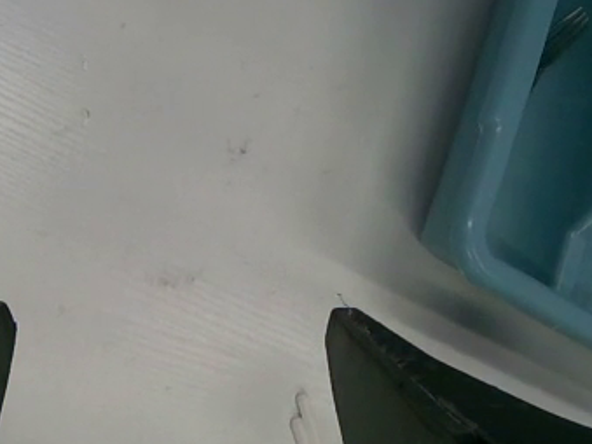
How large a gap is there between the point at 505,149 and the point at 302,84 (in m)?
0.124

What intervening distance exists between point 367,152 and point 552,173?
0.463 feet

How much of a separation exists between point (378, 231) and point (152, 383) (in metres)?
0.179

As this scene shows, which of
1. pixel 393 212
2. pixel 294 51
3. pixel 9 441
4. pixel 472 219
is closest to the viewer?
pixel 9 441

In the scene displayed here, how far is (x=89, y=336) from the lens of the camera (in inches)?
13.82

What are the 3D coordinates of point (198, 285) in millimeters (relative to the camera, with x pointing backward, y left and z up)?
(-387, 56, -37)

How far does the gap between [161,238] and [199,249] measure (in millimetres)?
24

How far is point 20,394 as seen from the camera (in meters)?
0.330

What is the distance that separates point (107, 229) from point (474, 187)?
0.197m

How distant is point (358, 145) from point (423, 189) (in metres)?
0.060

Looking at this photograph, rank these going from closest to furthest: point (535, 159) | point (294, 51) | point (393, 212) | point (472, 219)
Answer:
1. point (472, 219)
2. point (294, 51)
3. point (393, 212)
4. point (535, 159)

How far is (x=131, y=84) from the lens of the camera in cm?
36.9

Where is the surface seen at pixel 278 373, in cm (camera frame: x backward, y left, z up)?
(-41.3, 1.1, -9.1)

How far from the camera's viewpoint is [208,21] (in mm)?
396

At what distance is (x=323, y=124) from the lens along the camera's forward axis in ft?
1.434

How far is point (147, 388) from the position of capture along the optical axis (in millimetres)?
368

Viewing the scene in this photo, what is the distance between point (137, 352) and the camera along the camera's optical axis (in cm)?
36.5

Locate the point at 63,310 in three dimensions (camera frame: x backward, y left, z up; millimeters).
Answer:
(-344, 121, -46)

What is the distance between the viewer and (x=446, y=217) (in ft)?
1.381

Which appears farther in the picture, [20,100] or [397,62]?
[397,62]

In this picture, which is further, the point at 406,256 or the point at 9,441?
the point at 406,256

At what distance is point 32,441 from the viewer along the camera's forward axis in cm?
33.2

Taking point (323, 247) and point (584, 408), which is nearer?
point (323, 247)
